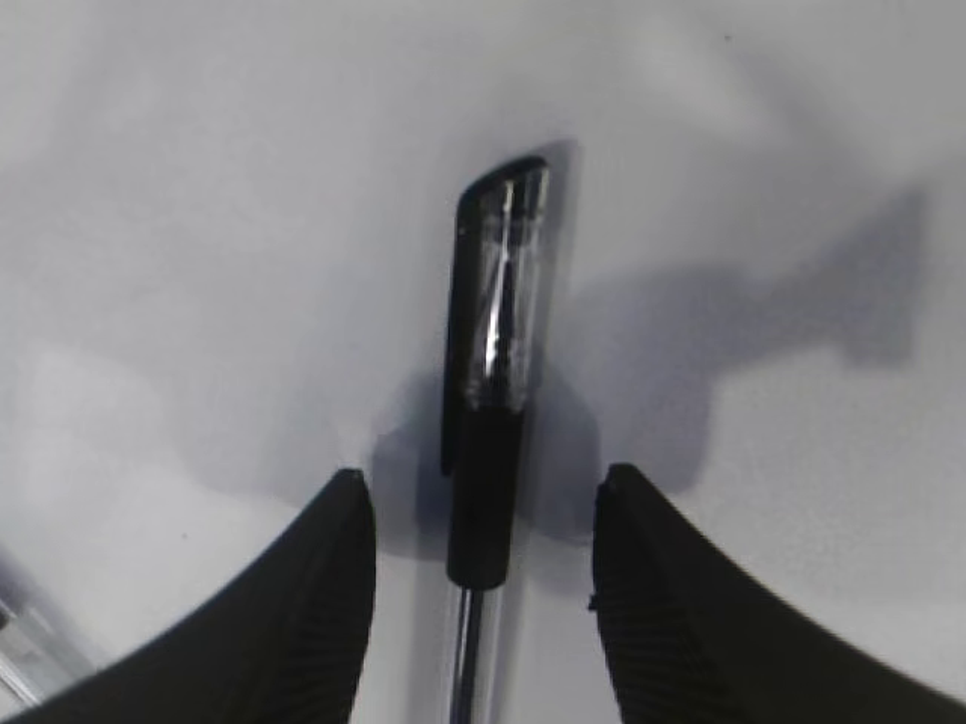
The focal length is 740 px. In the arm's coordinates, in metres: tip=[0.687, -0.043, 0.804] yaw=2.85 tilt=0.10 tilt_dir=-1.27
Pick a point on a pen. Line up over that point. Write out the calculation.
Pen: at (491, 438)
Where the gripper would land: (478, 489)
Offset right in the picture ≈ 0.002 m
Offset up in the picture ≈ 0.011 m
Picture right, in the arm's axes = (cos(yaw), sin(yaw)) = (cos(2.85), sin(2.85)) = (-0.958, 0.287)
Picture up, in the arm's axes = (-sin(yaw), cos(yaw)) = (-0.287, -0.958)
Move = offset right × picture right + offset up × picture up = 0.002 × (-0.958, 0.287) + 0.011 × (-0.287, -0.958) = (-0.005, -0.010) m
Goal = tip + move = (0.687, -0.043) + (-0.005, -0.010) = (0.682, -0.053) m
Distance to move = √((-0.005)² + (-0.010)²) = 0.011 m
Already lined up (within 0.02 m)? 0.011 < 0.02, so yes
